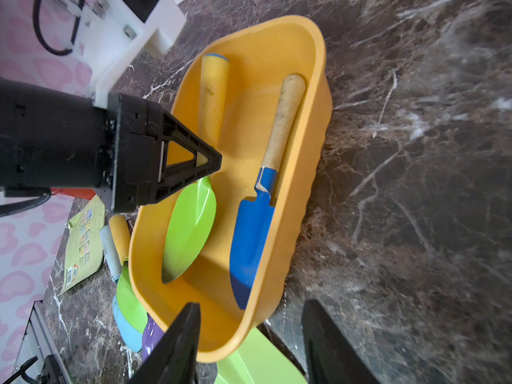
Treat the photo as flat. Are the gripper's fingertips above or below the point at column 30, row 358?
above
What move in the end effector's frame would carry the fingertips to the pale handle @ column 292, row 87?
4 cm to the right; 8 cm up; 16 cm forward
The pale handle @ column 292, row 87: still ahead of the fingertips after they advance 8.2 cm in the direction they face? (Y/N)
Y
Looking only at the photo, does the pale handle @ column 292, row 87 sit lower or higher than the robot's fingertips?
higher
